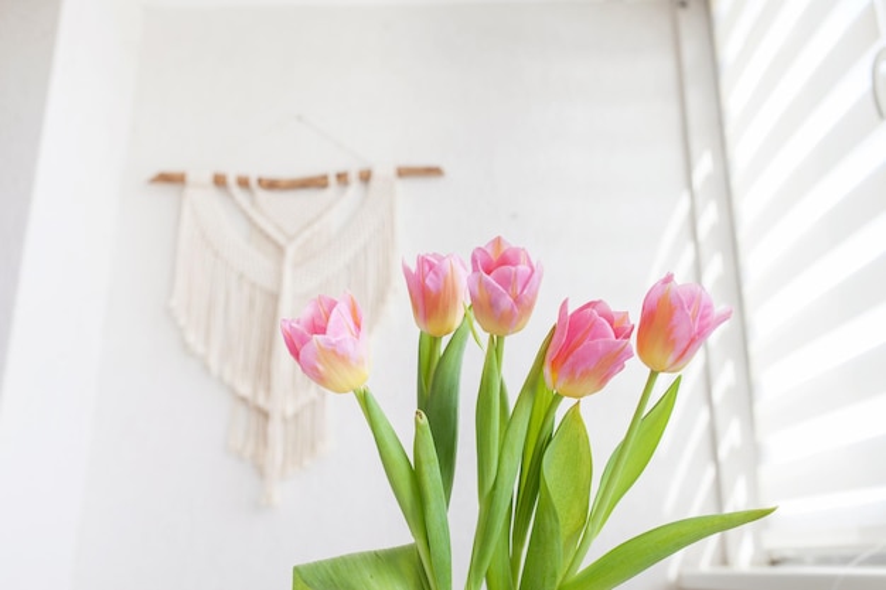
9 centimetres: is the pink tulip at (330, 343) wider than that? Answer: no
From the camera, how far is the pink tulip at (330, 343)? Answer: 76.1 centimetres
